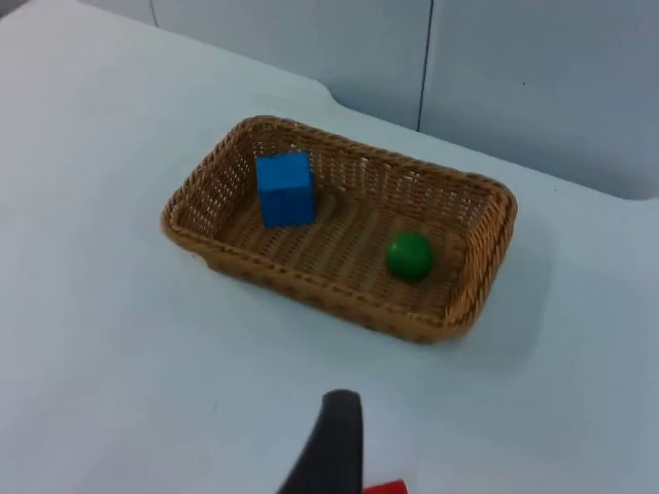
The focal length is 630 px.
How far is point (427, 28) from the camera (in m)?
0.651
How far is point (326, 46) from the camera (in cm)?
73.6
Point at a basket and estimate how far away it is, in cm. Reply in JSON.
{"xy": [318, 283], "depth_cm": 50.5}
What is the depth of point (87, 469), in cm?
48.3
